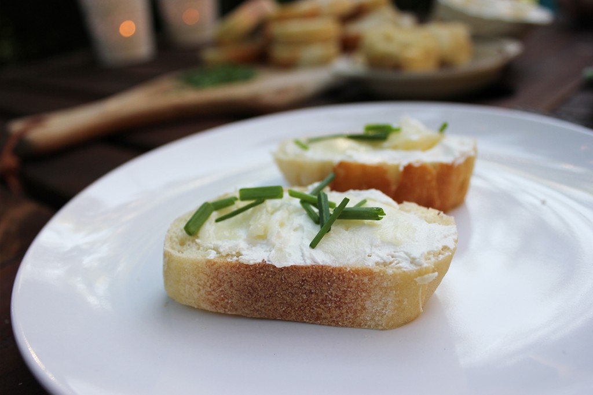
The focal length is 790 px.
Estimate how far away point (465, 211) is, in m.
0.251
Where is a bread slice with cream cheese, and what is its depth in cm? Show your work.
Location: (313, 275)
Edges: (164, 266), (450, 258)
Apparent size = sqrt((450 - 164)^2 + (266 - 258)^2) = 286 px
Physical size ≈ 7.7 cm
Distance = focal length * physical size / apparent size = 790 * 7.7 / 286 = 21.3 cm
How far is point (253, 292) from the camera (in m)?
0.215
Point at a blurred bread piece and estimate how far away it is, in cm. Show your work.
Location: (389, 165)
Edges: (275, 159), (472, 168)
Apparent size = sqrt((472 - 275)^2 + (168 - 159)^2) = 197 px
Physical size ≈ 6.5 cm
Distance = focal length * physical size / apparent size = 790 * 6.5 / 197 = 26.1 cm
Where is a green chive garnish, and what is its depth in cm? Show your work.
Location: (328, 223)
Edges: (311, 247), (347, 198)
Apparent size = sqrt((347 - 311)^2 + (247 - 198)^2) = 61 px
Physical size ≈ 1.6 cm
Distance = focal length * physical size / apparent size = 790 * 1.6 / 61 = 20.7 cm
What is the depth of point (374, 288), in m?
0.210
